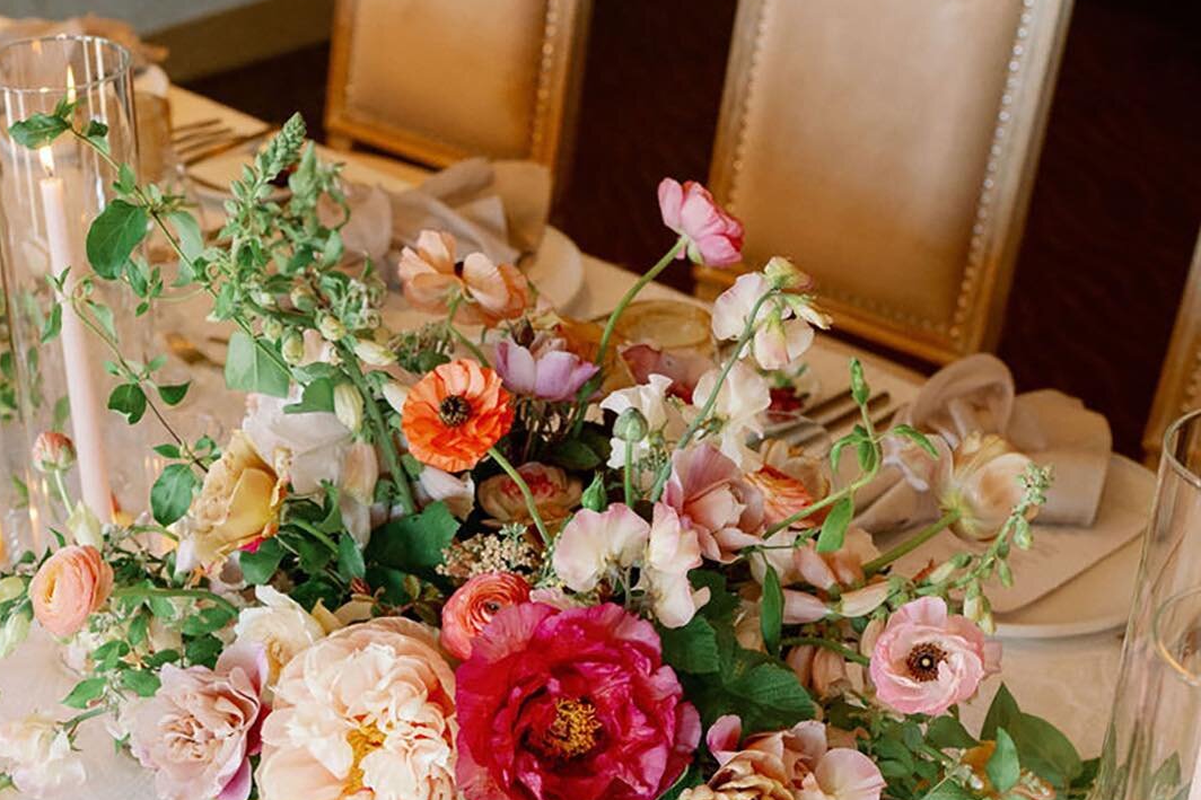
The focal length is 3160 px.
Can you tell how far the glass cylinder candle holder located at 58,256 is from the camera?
5.4 ft
